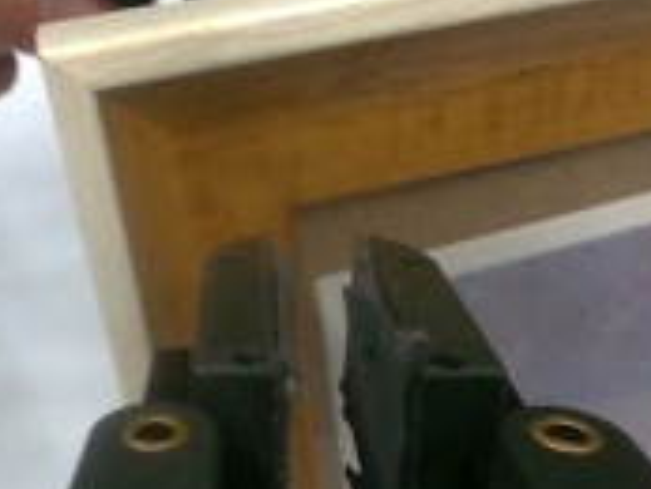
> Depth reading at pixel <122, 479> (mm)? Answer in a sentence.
From the viewpoint of this photo, pixel <122, 479> is 61 millimetres away.
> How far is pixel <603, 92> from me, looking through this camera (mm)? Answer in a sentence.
The camera sees pixel <603, 92> at a depth of 128 millimetres.
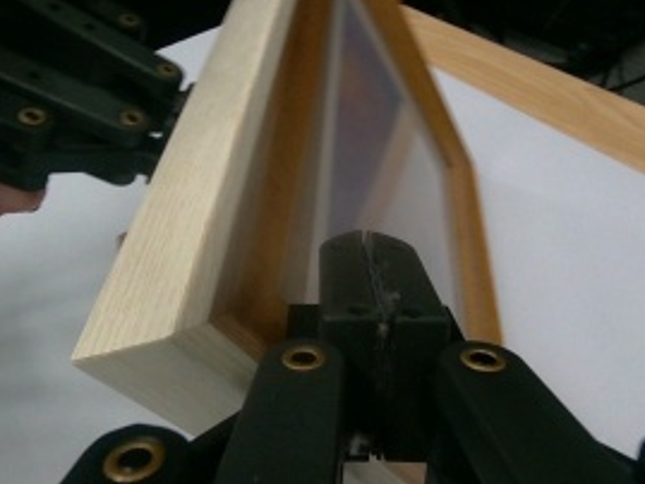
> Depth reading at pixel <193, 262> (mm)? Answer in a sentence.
From the viewpoint of this photo, pixel <193, 262> is 78 millimetres away.
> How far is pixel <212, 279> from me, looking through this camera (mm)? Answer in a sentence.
The camera sees pixel <212, 279> at a depth of 80 millimetres.
